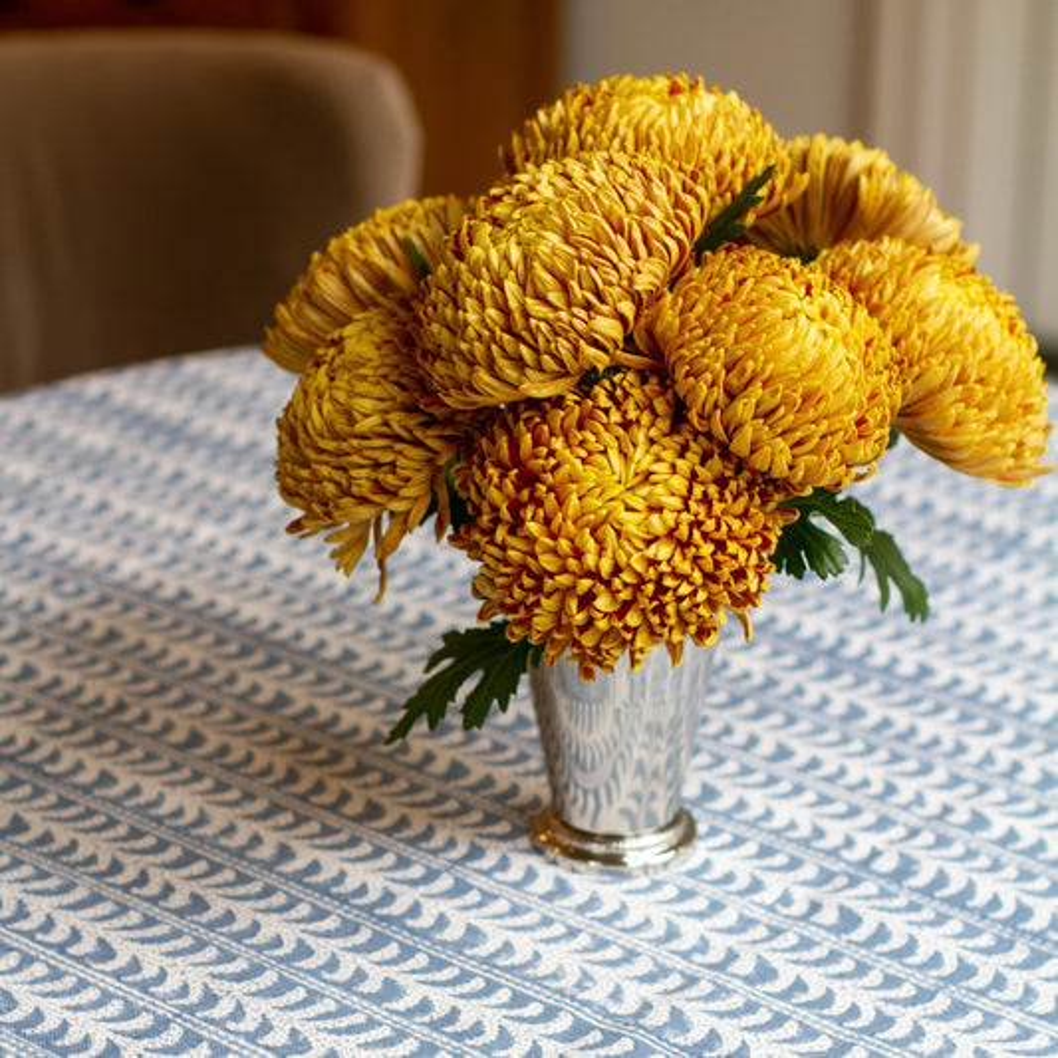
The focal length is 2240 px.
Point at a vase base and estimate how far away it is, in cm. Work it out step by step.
Position in the image: (614, 844)
Edges: (532, 840), (689, 844)
Size in pixels = sqrt((689 - 532)^2 + (844 - 840)^2) = 157 px
Real size ≈ 6.3 cm
Depth = focal length * real size / size in pixels = 2240 * 6.3 / 157 = 89.9 cm
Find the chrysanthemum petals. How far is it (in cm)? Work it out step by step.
Position in the image: (612, 523)
Edges: (461, 479), (771, 566)
Size in pixels = sqrt((771 - 461)^2 + (566 - 479)^2) = 322 px
Real size ≈ 10.8 cm
Depth = focal length * real size / size in pixels = 2240 * 10.8 / 322 = 75.1 cm
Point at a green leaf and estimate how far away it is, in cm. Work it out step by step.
Position in the image: (832, 552)
Edges: (785, 505), (927, 594)
Size in pixels = sqrt((927 - 785)^2 + (594 - 505)^2) = 168 px
Real size ≈ 6.0 cm
Depth = focal length * real size / size in pixels = 2240 * 6.0 / 168 = 80.0 cm
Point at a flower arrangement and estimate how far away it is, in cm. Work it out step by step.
Position in the image: (646, 380)
Edges: (282, 457), (1009, 296)
Size in pixels = sqrt((1009 - 282)^2 + (457 - 296)^2) = 745 px
Real size ≈ 25.6 cm
Depth = focal length * real size / size in pixels = 2240 * 25.6 / 745 = 77.0 cm
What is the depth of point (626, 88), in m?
0.82
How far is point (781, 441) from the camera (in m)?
0.74
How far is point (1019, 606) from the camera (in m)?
1.12
